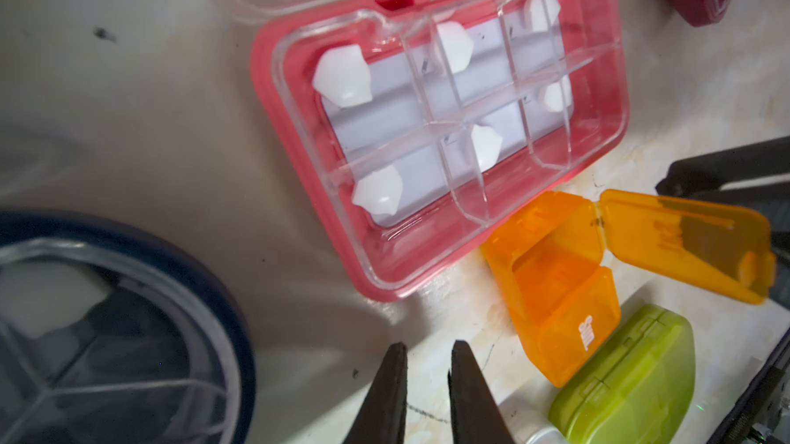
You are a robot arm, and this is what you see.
How far forward, along the gripper's axis, is the lid at (623, 401) from the tips of the jaws? Report lengths in centimeters. Leave out the unit.
Answer: 2.2
For the fingers to point straight at the lid at (623, 401), how much horizontal and vertical travel is needed? Report lengths in centimeters. Leave out the unit. Count left and up as positive.
Answer: -9.5, -5.7
